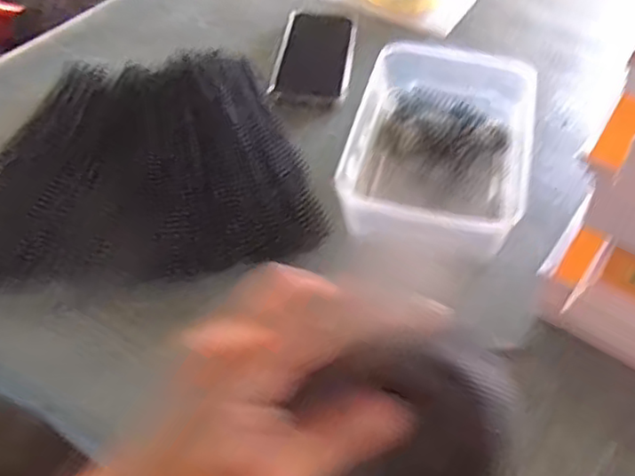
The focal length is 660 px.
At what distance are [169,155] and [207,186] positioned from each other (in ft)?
0.175

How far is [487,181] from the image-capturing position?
61.9cm

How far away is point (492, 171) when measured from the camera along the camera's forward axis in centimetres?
62.6

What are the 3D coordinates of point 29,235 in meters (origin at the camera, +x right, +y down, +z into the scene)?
(-0.247, -0.004, 0.623)

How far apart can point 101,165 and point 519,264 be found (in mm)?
408

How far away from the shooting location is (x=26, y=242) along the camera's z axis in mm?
619

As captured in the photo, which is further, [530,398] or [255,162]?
[255,162]

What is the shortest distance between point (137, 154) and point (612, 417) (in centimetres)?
48.4

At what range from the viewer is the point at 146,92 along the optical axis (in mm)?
708

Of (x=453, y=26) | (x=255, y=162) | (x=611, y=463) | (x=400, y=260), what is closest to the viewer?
(x=611, y=463)

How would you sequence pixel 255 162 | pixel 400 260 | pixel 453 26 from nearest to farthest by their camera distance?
pixel 400 260
pixel 255 162
pixel 453 26

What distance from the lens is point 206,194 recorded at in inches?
24.91

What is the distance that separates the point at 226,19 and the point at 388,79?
0.910 feet

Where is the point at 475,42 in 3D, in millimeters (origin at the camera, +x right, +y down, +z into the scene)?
(201, -249, 810)

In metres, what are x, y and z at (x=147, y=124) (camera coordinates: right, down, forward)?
(-0.164, -0.114, 0.683)

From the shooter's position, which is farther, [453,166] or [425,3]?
[425,3]

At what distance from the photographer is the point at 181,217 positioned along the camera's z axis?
622 mm

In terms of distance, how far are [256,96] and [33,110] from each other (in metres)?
0.222

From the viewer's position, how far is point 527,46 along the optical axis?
2.675 feet

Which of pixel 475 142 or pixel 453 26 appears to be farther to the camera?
pixel 453 26

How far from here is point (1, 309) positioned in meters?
0.593

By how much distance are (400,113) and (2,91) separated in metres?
0.417

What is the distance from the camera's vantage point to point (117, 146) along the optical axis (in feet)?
2.230
